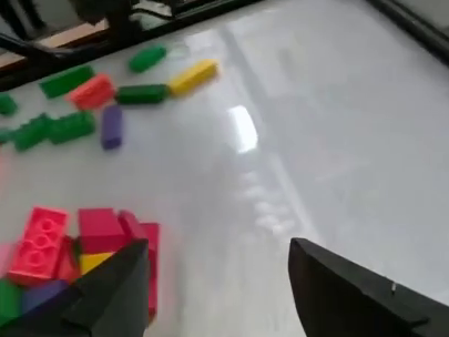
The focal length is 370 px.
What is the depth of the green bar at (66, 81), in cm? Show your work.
True size ≈ 9.1 cm
Edge pixels: (42, 91), (92, 71)
Apparent size = √((92 − 42)² + (91 − 71)²) = 54 px
Distance = focal length × true size / apparent size = 370 × 9.1 / 54 = 62.4 cm
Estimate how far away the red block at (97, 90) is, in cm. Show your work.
True size ≈ 6.0 cm
Edge pixels: (77, 104), (111, 82)
Apparent size = √((111 − 77)² + (104 − 82)²) = 40 px
Distance = focal length × true size / apparent size = 370 × 6.0 / 40 = 55.5 cm
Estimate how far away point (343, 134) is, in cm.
37.2
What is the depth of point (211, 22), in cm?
61.9
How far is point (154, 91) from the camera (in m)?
0.498
